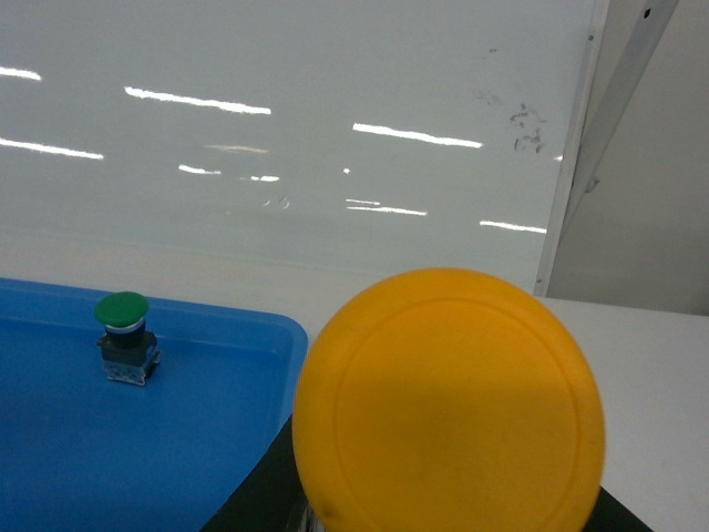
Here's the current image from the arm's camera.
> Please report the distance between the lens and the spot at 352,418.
~6.4 centimetres
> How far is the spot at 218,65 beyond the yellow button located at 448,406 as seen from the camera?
~45.7 centimetres
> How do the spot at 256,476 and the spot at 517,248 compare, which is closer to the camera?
the spot at 256,476
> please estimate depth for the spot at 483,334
~6.7 centimetres
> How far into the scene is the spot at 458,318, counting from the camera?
~6.8 centimetres
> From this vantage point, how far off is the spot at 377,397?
~6.5 centimetres
